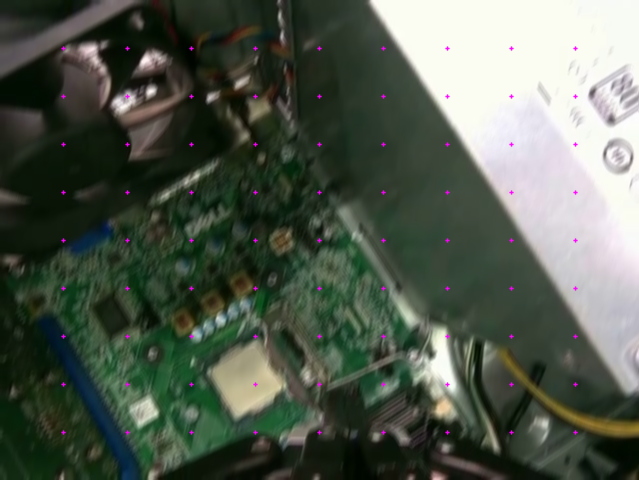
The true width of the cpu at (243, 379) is 3.0 centimeters.
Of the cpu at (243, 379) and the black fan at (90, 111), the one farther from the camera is the cpu.
